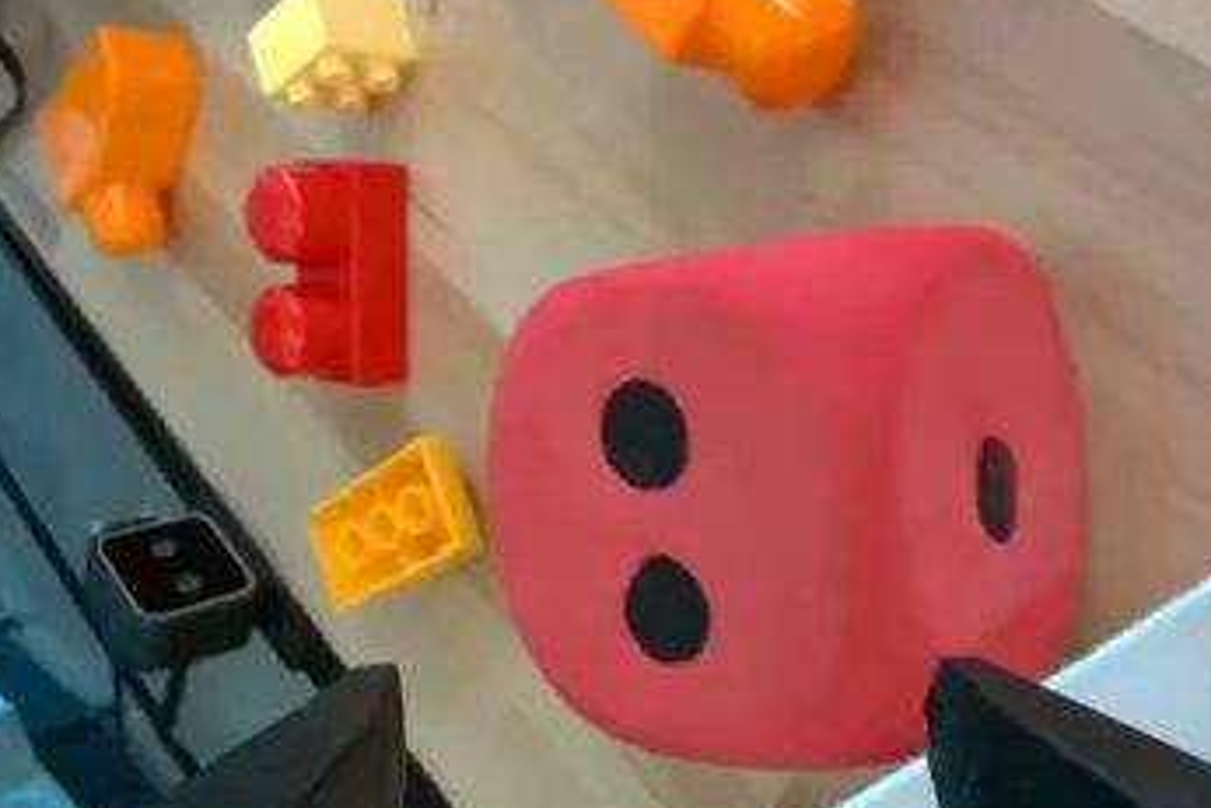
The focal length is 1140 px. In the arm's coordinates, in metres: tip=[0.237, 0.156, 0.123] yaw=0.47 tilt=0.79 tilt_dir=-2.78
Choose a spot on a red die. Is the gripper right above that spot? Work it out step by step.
Red die: at (785, 463)
Spot straight below the gripper: (1186, 493)
Offset right in the image ≈ -0.029 m
Offset up in the image ≈ 0.013 m
Image right, in the arm's axes = (cos(yaw), sin(yaw)) = (cos(0.47), sin(0.47)) = (0.892, 0.453)
Image up, in the arm's axes = (-sin(yaw), cos(yaw)) = (-0.453, 0.892)
Move = offset right · image right + offset up · image up = -0.029 · (0.892, 0.453) + 0.013 · (-0.453, 0.892) = (-0.032, -0.002) m
Goal = tip + move = (0.237, 0.156) + (-0.032, -0.002) = (0.205, 0.154) m
Distance to move = √((-0.032)² + (-0.002)²) = 0.032 m
Lined up (within 0.02 m)? 0.032 ≥ 0.02, so no
